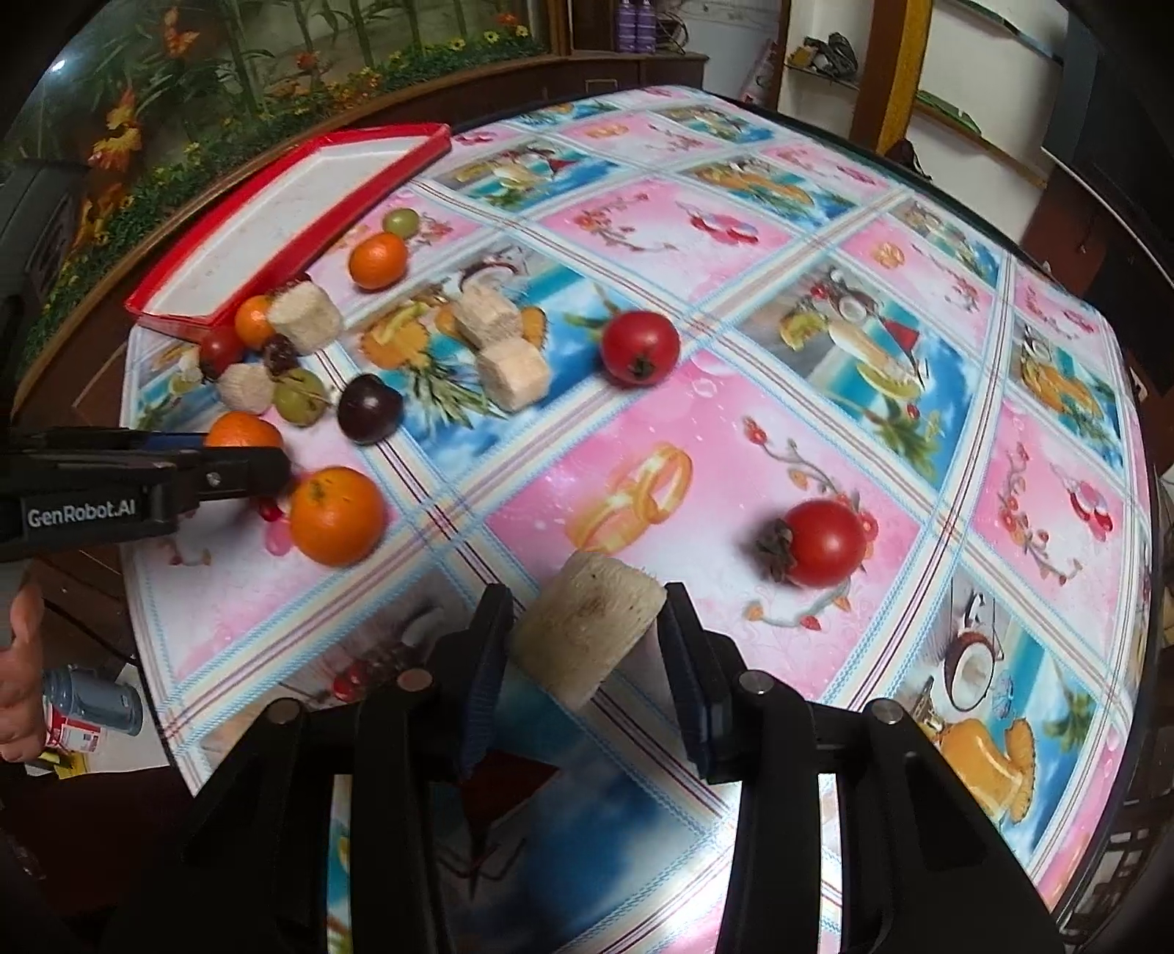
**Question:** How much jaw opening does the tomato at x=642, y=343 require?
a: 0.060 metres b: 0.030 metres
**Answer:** b

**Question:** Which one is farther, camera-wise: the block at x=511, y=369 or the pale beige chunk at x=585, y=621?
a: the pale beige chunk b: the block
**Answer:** b

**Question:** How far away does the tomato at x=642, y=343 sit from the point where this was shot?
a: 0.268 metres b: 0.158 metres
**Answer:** b

